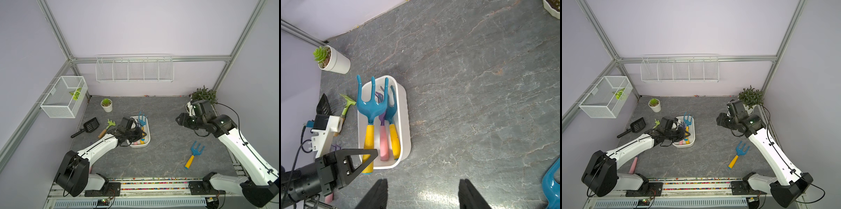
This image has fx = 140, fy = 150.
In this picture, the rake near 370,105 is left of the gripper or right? left
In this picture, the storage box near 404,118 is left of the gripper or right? left
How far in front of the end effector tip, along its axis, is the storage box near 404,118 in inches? 10.8
